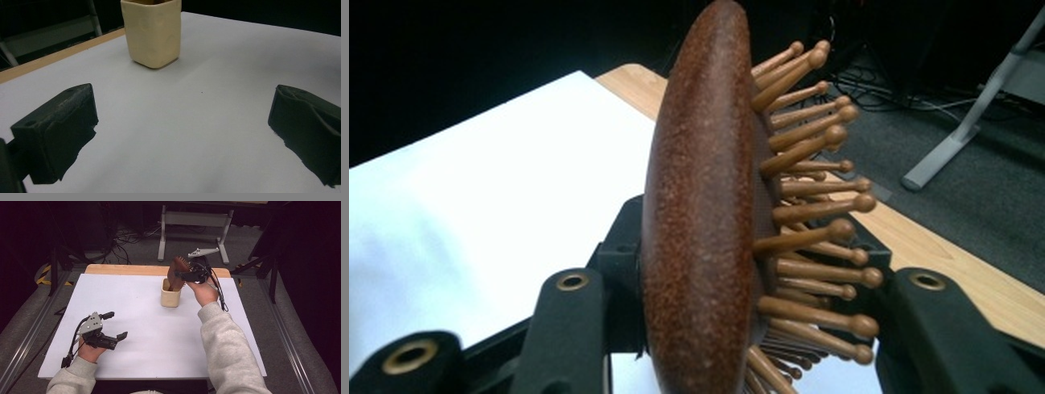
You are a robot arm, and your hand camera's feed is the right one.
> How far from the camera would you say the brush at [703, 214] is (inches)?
The depth of the brush at [703, 214] is 2.3 in.
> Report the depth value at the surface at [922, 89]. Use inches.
Along the camera's viewing axis, the surface at [922, 89] is 63.3 in out.
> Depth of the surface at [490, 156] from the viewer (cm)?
Measured from the camera, the surface at [490, 156] is 43.4 cm away.
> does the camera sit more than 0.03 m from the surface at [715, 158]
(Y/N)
Y.
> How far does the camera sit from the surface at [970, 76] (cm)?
The z-distance from the camera to the surface at [970, 76] is 139.6 cm.
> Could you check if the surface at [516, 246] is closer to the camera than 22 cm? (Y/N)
N.
